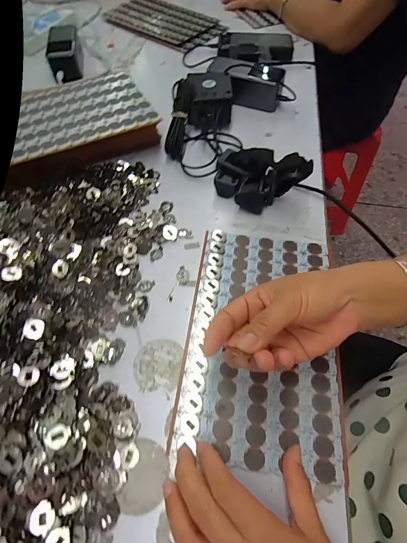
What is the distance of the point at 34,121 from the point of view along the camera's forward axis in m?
0.422

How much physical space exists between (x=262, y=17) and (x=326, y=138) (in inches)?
13.41

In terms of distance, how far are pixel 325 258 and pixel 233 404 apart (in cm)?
20.7

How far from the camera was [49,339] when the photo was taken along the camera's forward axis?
0.292 m

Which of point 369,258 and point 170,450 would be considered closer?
point 170,450

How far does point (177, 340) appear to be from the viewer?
32.4 centimetres

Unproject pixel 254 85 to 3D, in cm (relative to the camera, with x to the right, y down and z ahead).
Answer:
(8.5, -31.2, 50.8)

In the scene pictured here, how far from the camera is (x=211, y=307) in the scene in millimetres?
335

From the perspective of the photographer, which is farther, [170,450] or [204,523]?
[170,450]

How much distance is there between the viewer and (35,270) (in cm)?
34.0

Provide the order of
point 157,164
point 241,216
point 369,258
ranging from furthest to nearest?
point 369,258
point 157,164
point 241,216

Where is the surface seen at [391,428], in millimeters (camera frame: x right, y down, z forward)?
(176, 148, 285)

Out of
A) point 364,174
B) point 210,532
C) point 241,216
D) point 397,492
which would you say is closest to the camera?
point 210,532

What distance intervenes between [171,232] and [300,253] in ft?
0.539

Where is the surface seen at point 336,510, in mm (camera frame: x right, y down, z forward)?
(108, 194, 247)

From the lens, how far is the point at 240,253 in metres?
0.378

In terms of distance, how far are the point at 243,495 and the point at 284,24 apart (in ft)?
3.049

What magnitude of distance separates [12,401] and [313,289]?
0.269 metres

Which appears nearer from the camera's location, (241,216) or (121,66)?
(241,216)

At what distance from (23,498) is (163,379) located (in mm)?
137

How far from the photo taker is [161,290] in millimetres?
355

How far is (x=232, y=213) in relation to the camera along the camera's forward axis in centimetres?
41.7

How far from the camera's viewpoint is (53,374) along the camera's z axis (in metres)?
0.281
